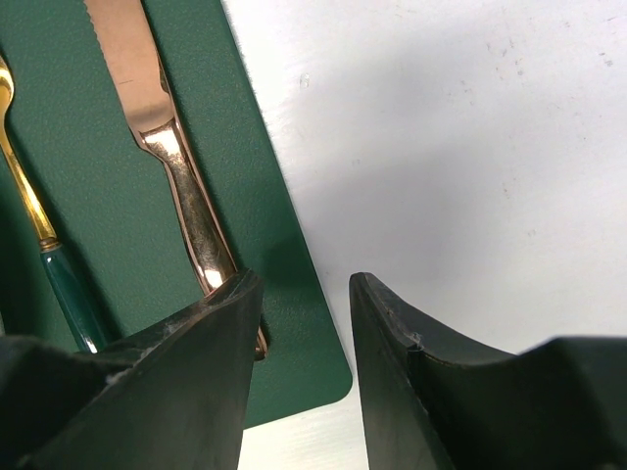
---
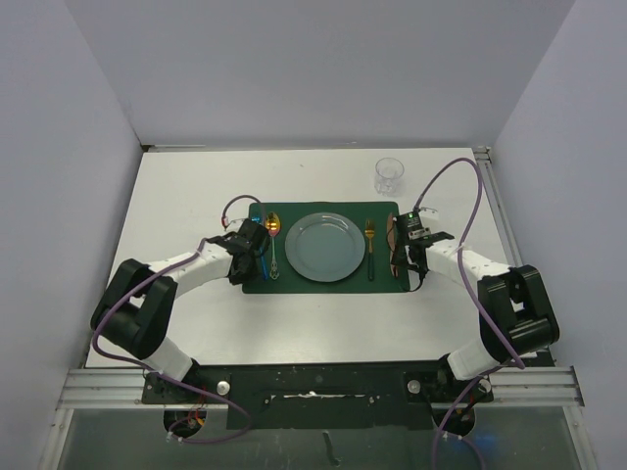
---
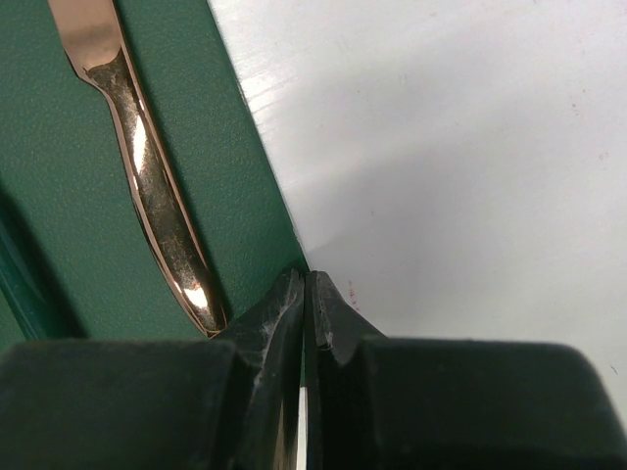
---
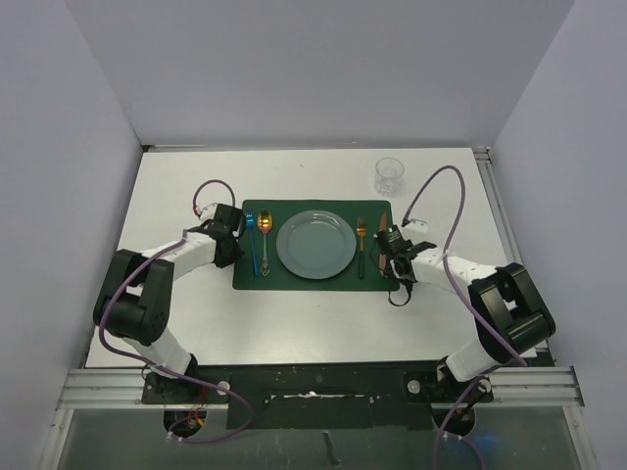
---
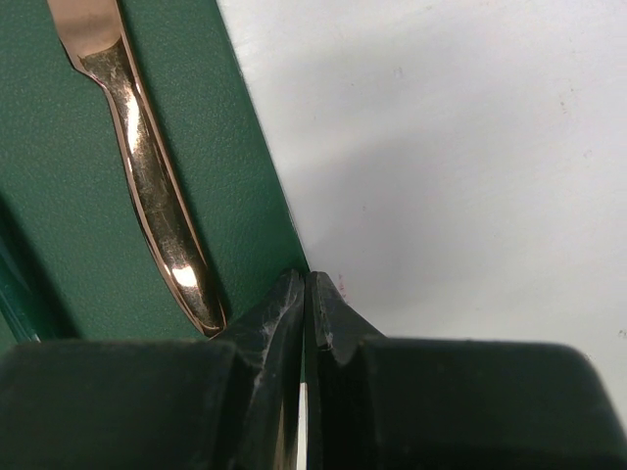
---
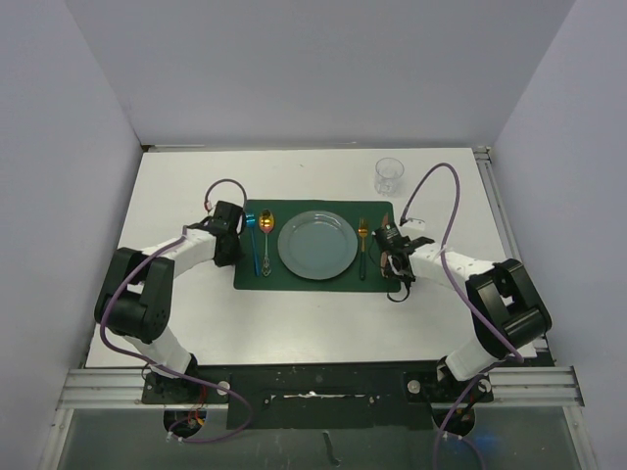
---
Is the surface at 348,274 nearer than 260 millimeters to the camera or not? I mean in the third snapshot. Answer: Yep.
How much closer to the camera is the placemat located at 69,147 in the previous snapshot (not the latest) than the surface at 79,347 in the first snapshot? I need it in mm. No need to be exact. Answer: 48 millimeters.
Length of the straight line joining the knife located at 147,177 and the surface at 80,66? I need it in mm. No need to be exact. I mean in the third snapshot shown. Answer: ~40 millimeters.
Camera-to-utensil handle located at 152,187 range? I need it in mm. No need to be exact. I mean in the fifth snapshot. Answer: ~119 millimeters.
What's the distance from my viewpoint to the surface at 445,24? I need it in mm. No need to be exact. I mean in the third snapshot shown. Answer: ~130 millimeters.
